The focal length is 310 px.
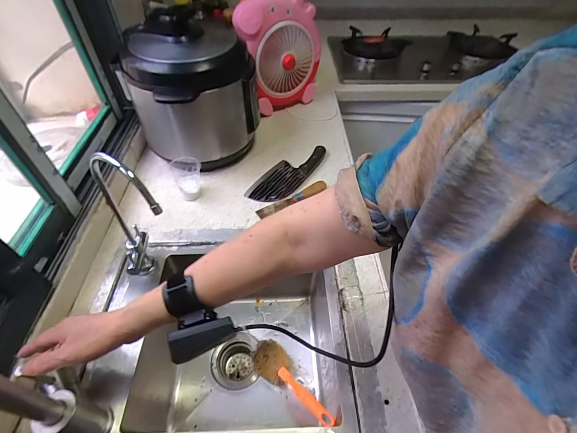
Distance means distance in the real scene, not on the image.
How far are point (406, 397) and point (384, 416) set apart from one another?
0.043 m

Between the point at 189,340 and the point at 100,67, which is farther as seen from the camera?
the point at 100,67

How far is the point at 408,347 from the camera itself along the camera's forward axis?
0.908 ft

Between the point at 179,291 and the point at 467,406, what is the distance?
0.954 ft

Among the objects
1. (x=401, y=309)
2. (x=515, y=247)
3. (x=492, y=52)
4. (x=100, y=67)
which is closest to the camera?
(x=515, y=247)

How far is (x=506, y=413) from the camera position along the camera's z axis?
22.7 centimetres

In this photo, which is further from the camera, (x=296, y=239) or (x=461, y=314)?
(x=296, y=239)

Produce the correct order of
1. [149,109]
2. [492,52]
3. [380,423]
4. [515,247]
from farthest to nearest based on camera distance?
[492,52] > [149,109] > [380,423] > [515,247]

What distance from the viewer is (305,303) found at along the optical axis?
0.737m

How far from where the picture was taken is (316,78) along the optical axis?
3.364ft

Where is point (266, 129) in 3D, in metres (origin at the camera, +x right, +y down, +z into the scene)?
(-0.065, -0.256, 0.914)

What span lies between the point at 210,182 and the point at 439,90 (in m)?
0.964

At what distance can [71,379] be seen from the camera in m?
0.408

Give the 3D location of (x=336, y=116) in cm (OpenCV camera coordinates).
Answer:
(14.9, -30.8, 96.2)

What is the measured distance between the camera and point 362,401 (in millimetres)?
443

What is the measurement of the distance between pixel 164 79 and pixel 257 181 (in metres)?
0.293

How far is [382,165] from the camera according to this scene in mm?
262

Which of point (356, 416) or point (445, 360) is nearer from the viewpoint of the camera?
point (445, 360)

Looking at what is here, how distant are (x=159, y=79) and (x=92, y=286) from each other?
405 millimetres

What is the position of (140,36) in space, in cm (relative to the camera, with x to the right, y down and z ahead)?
(-31.5, -38.2, 66.1)

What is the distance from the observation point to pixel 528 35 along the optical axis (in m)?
1.235

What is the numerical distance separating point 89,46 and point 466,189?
2.784 ft

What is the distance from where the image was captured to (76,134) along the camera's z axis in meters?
0.800
